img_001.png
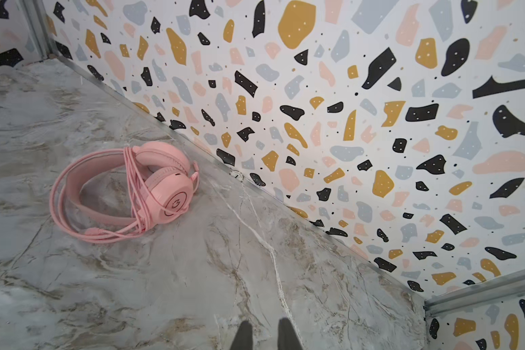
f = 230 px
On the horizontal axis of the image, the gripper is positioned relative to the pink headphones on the right.
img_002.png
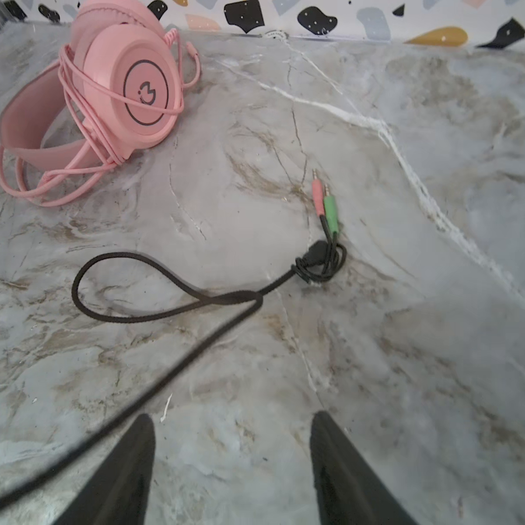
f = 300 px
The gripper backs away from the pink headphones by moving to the right.
